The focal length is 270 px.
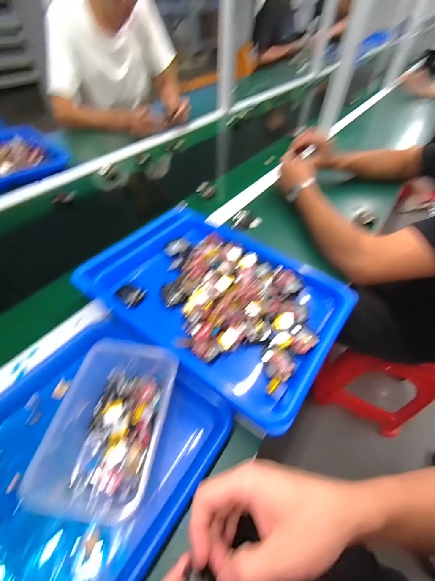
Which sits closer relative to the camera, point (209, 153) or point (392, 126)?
point (392, 126)

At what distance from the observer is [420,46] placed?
75.87 inches

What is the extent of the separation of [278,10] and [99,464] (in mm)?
2336

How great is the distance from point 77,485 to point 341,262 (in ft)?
1.680

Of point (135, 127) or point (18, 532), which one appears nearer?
point (18, 532)

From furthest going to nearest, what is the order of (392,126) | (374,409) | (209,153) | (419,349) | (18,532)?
(209,153), (392,126), (374,409), (419,349), (18,532)

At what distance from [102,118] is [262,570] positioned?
1.116 m

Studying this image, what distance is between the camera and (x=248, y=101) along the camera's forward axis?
1136mm

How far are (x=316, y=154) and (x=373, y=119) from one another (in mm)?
1051

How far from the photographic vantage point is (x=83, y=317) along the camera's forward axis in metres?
0.433

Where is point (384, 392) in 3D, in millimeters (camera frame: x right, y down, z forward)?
(656, 398, 1060)

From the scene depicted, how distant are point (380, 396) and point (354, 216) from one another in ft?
2.607

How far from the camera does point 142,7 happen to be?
912 millimetres

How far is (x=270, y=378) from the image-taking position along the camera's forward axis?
1.104 feet

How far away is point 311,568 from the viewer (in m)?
0.184

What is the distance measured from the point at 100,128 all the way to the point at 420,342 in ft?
3.866

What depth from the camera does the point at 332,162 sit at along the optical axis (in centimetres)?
69.1

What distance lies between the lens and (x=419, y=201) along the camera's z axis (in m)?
0.757

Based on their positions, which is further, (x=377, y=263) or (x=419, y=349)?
(x=419, y=349)

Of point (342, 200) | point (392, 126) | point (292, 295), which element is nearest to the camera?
point (292, 295)

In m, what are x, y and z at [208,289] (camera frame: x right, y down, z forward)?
(-0.014, -0.002, 0.406)

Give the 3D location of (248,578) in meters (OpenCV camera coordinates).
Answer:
(0.021, 0.196, 0.184)

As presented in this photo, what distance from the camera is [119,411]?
331 mm
